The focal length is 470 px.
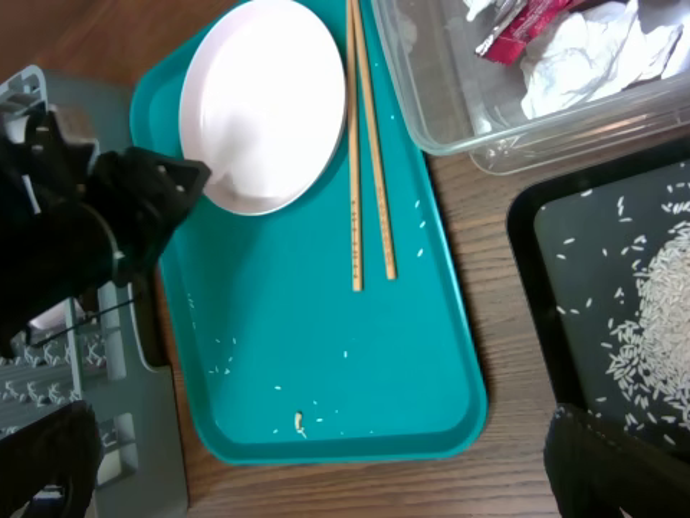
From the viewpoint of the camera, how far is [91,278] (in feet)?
0.98

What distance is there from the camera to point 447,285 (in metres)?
0.35

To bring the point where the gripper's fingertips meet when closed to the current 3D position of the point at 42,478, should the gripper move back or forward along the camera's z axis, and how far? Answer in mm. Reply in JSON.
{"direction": "back", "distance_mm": 21}

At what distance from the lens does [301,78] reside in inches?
15.62

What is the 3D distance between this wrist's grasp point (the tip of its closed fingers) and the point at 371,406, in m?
0.31

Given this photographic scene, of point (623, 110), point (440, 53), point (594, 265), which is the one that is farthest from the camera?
point (440, 53)

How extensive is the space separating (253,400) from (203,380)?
0.07 m

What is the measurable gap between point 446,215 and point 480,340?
0.10 metres

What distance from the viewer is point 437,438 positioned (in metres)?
0.36

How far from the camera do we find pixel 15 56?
24.81 inches

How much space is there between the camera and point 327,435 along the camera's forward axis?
0.41 metres

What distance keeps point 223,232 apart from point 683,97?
369 millimetres

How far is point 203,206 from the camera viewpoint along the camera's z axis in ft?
1.54

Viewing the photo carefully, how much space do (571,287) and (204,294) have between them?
33.5 cm

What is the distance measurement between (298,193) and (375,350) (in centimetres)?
14.4

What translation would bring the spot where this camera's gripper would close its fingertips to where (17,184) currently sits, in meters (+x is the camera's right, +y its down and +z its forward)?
(-0.174, -0.075, 0.150)

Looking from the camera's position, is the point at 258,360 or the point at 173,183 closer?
the point at 173,183

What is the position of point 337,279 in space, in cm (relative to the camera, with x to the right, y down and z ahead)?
(-0.7, 1.8, 39.7)

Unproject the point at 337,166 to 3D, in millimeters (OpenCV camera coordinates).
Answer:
(-7, -78, 391)

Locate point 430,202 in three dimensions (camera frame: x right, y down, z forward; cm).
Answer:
(6.1, -4.1, 34.2)

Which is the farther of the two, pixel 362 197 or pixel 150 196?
pixel 362 197

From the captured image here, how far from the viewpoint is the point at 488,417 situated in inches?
13.52

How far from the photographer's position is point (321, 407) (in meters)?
0.41

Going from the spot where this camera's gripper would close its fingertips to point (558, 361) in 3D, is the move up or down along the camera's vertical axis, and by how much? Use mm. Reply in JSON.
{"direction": "down", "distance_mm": 33}

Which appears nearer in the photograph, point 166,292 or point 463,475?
point 463,475

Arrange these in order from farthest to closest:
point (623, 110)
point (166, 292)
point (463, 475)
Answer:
point (166, 292)
point (463, 475)
point (623, 110)

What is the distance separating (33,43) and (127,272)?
0.48 metres
